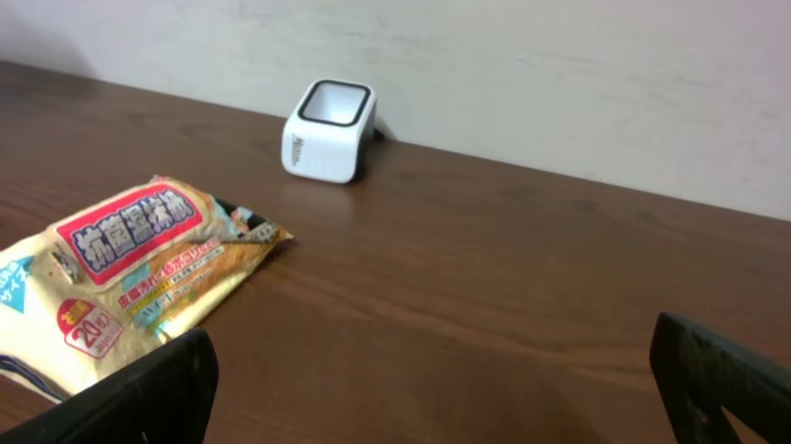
- What lateral correction lines the TCP up with the colourful snack packet located at (127, 278)?
- left 18.3 cm
- Going 28 cm along the direction the fingers point: short of the colourful snack packet located at (127, 278) still? (Y/N)
- N
- How far sideways must you move the gripper to be aligned with the white scanner located at (328, 132)?
- left 10.5 cm
- Would the gripper still be short of the white scanner located at (328, 132) after advancing 20 cm in the direction it points? (Y/N)
- Y
